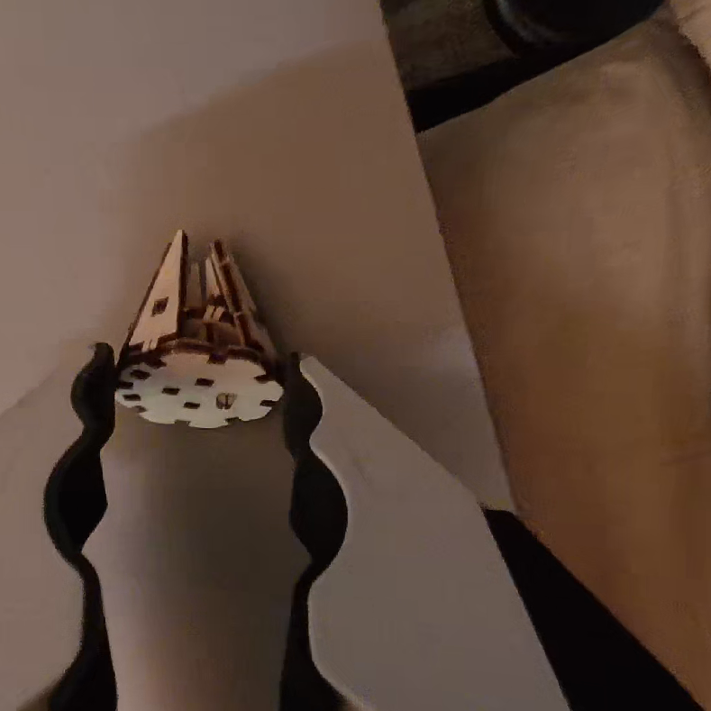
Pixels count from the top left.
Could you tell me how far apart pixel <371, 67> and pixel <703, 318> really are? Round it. The distance of pixel <371, 67> from pixel <703, 318> is about 5 inches.
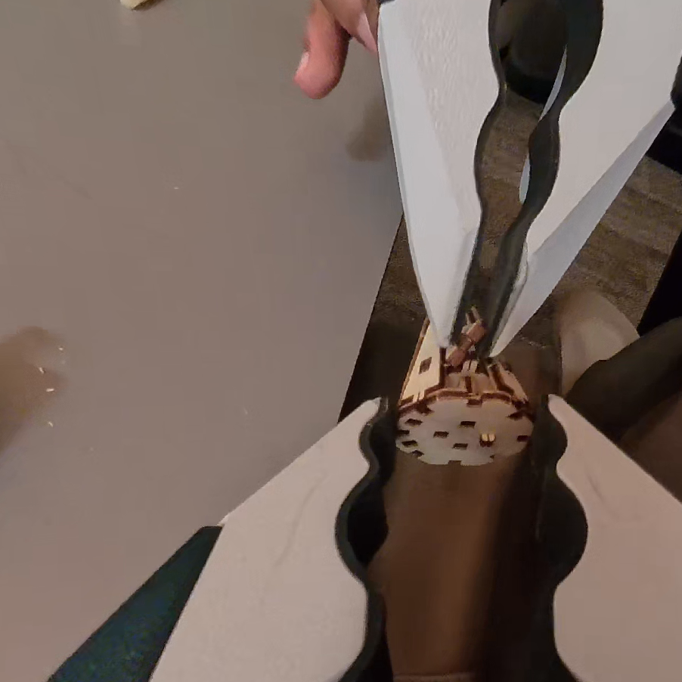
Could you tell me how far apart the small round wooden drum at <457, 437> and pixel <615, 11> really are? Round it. The distance of the small round wooden drum at <457, 437> from pixel <615, 11> is about 4 inches.
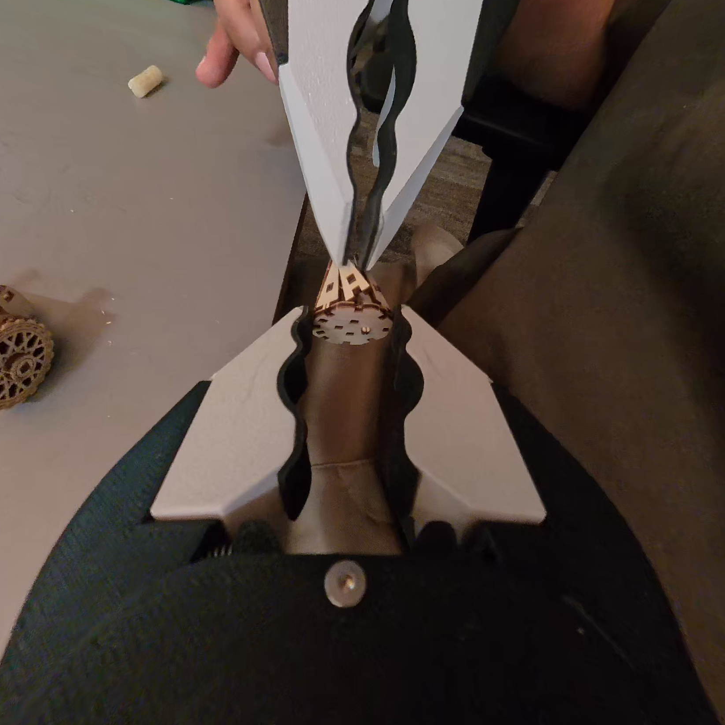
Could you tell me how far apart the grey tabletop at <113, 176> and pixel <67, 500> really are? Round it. The distance of the grey tabletop at <113, 176> from pixel <67, 500> is about 7 inches.
